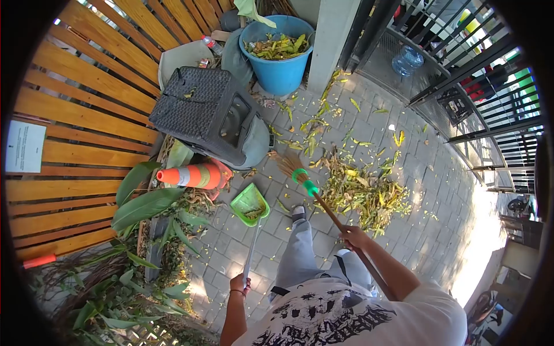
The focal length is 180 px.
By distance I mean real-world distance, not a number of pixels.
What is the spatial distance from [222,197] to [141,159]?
757 millimetres

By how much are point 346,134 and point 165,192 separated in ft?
4.577

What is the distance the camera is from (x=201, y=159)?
54.06 inches

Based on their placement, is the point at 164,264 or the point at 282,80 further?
the point at 164,264

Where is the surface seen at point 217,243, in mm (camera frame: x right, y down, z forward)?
(-548, 607, 1474)

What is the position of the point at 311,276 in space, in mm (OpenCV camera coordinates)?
(120, 353, 550)

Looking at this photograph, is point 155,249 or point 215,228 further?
point 215,228

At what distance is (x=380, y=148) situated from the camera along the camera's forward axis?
139.8 cm

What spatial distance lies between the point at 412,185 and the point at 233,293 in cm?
171.6

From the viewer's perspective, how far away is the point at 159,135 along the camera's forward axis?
3.217 feet

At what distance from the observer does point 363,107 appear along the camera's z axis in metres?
1.399

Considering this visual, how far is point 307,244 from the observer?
35.48 inches

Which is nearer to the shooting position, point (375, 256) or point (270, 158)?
point (375, 256)

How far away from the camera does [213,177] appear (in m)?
1.451

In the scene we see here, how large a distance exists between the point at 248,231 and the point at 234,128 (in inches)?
35.73

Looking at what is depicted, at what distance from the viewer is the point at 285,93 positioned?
1.367 metres

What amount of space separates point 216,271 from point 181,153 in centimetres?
115.5

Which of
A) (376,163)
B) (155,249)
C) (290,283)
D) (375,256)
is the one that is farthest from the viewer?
(376,163)

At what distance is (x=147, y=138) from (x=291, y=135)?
1.109 meters

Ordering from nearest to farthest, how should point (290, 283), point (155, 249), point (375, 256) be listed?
point (375, 256) < point (290, 283) < point (155, 249)

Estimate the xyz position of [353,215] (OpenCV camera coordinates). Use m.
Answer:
(0.646, 0.326, 1.384)

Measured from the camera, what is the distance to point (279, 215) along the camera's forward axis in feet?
4.720

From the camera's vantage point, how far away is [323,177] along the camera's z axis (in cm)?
140.8
